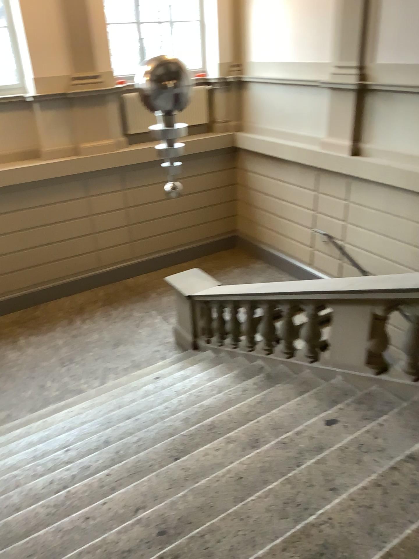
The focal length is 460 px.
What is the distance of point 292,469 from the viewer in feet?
8.34

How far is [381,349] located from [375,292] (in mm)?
454

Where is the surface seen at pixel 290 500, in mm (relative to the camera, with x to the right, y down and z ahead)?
(405, 1124, 2301)

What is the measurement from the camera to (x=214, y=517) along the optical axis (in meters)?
2.32

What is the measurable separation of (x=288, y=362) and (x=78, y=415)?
205cm

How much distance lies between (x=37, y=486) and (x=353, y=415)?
2.18 m

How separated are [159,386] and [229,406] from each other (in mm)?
1177

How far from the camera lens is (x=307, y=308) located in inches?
154

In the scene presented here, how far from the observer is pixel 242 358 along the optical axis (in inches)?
191

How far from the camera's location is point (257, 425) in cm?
322

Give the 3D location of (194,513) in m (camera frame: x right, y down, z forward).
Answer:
(-0.08, 1.26, 2.44)

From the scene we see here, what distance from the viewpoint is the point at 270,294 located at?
3.90 meters

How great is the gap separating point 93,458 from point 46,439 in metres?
0.86

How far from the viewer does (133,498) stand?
2723mm

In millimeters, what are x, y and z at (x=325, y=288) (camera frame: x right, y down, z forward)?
(867, 110, 3449)

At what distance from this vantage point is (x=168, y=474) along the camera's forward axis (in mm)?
2902

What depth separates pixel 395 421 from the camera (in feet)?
9.15
